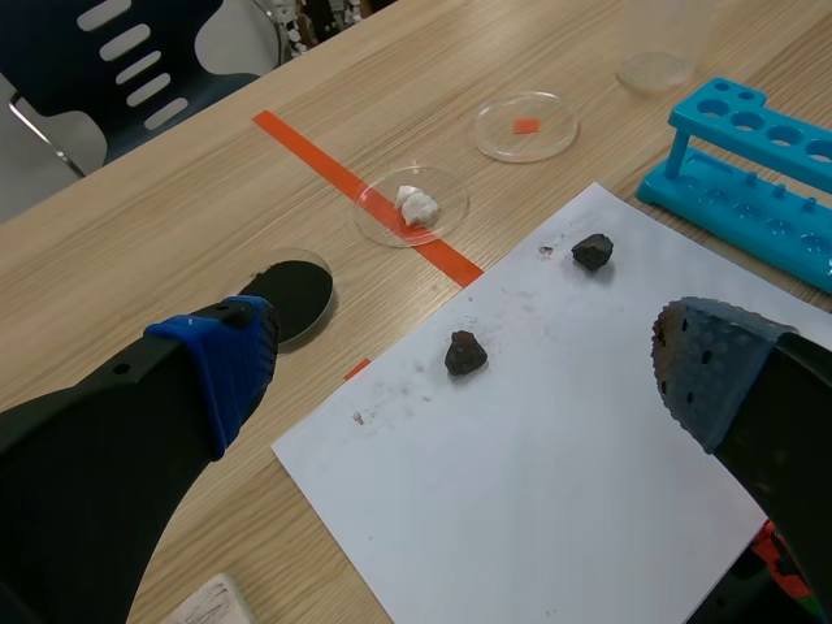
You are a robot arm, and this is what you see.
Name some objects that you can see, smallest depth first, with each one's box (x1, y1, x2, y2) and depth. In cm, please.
white paper sheet: [273, 185, 829, 624], 28.3 cm
dark rock: [445, 330, 488, 376], 30.7 cm
blue test tube rack: [636, 78, 832, 294], 32.4 cm
dark rock: [572, 234, 614, 272], 33.5 cm
clear petri dish: [224, 248, 337, 355], 37.6 cm
white chunk: [400, 190, 438, 226], 39.0 cm
clear petri dish: [355, 165, 469, 247], 41.2 cm
clear plastic cup: [616, 0, 716, 91], 42.5 cm
clear petri dish: [472, 92, 578, 162], 44.9 cm
dark blue chair: [0, 0, 257, 177], 103.1 cm

